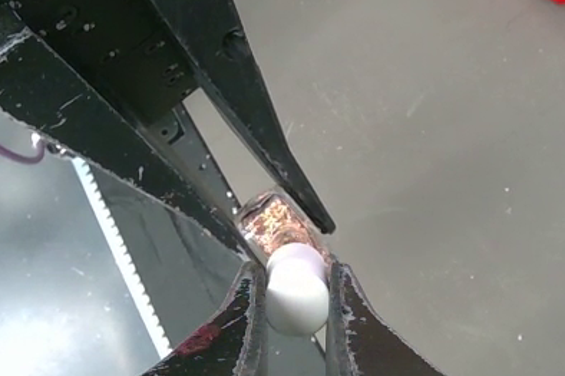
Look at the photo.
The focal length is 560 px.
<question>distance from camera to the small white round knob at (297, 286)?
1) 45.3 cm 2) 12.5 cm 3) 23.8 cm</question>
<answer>2</answer>
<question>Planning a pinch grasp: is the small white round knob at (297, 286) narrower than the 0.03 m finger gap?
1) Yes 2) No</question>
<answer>1</answer>
